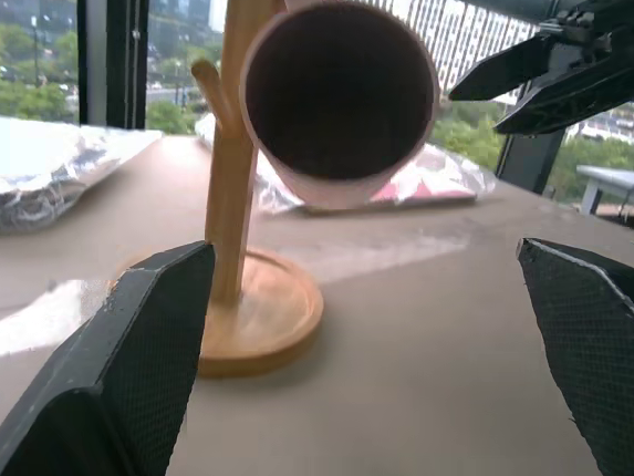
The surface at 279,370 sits 234 mm from the camera.
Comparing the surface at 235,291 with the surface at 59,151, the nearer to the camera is the surface at 235,291.
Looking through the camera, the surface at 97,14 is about 786 mm away.
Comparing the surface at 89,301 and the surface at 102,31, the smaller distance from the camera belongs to the surface at 89,301.
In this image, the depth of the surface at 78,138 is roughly 440 mm.
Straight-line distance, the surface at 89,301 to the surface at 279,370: 119 mm.
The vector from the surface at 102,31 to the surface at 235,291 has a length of 754 mm.
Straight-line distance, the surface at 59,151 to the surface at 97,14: 527 mm.
